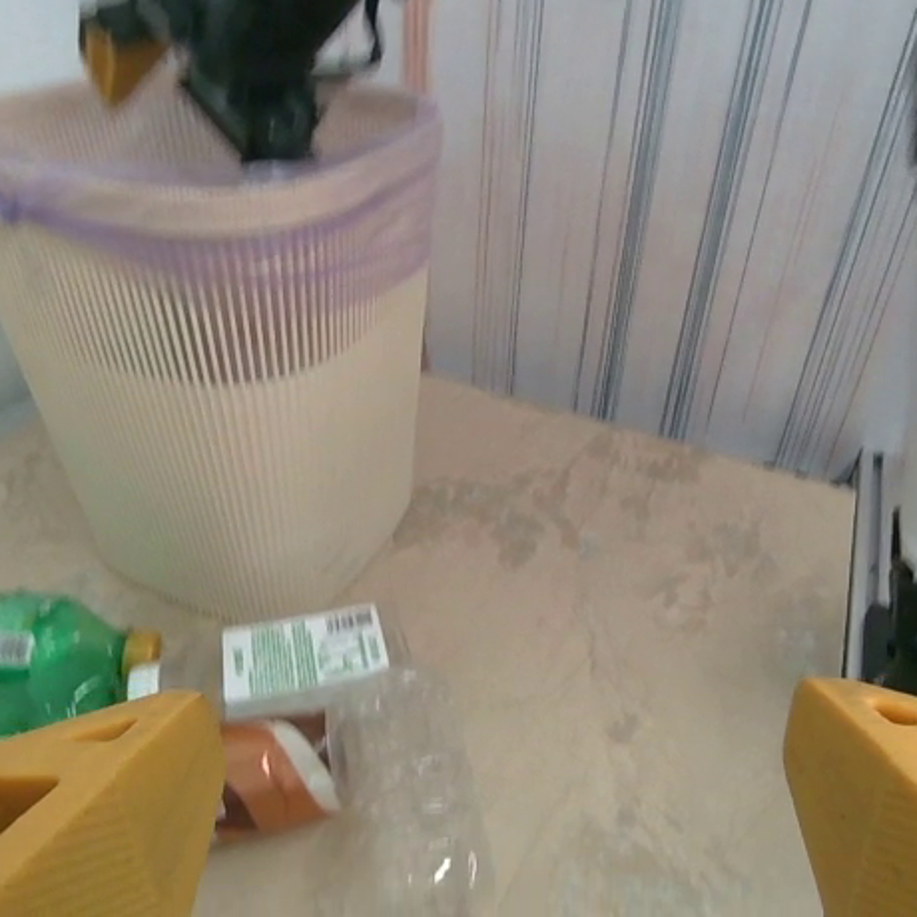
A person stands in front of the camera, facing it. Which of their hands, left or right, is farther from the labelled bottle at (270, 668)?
Left.
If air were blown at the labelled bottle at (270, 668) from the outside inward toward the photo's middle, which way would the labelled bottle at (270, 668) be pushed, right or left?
Right.
